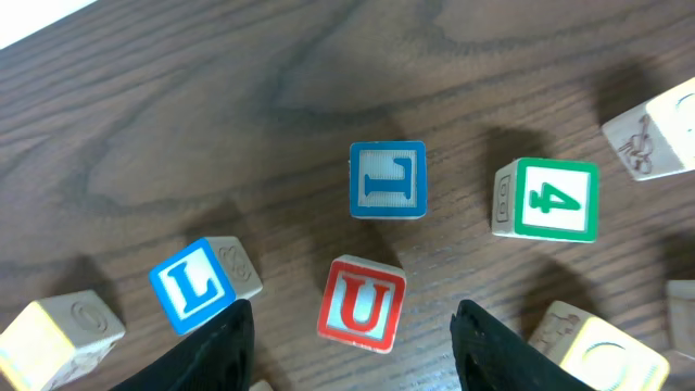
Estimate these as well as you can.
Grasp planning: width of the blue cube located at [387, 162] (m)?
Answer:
Best guess: 0.030 metres.
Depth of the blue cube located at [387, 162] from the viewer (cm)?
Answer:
Around 14.0 centimetres.
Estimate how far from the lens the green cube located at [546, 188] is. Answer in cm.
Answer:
It's roughly 13.3 centimetres from the lens.
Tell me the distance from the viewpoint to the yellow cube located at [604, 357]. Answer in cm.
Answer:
The depth is 12.4 centimetres.
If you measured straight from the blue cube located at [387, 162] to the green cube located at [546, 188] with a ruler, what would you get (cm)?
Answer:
6.1 centimetres
